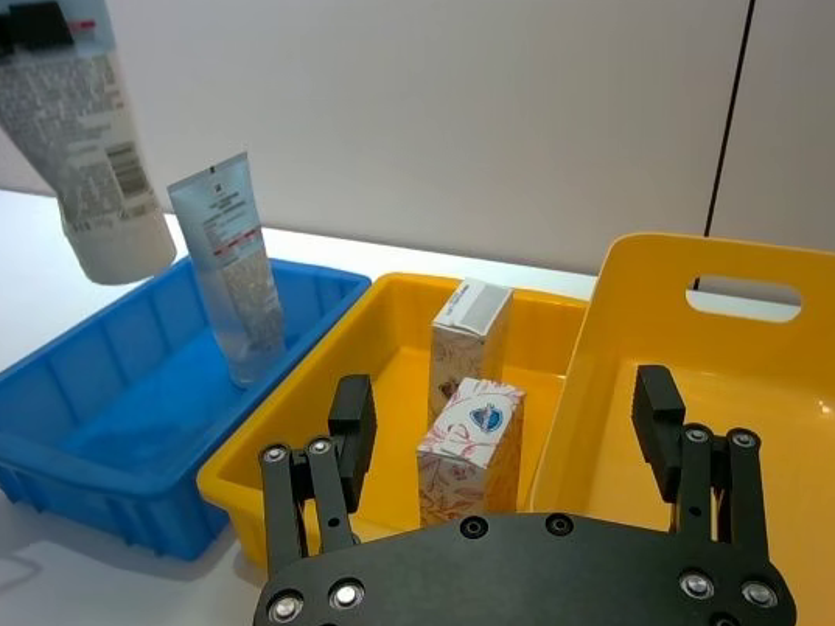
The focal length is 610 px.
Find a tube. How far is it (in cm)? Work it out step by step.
Pixel: (213, 202)
Opposite edges: (199, 284), (267, 262)
Span in the image = √((267 − 199)² + (284 − 262)²) = 71 px
Real span ≈ 4.6 cm
Depth = focal length × real span ÷ span in the image = 610 × 4.6 ÷ 71 = 39.5 cm
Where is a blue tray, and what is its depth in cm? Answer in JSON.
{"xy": [101, 424], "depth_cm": 46.6}
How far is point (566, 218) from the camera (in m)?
0.596
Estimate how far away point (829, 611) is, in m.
0.325
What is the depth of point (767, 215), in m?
0.528
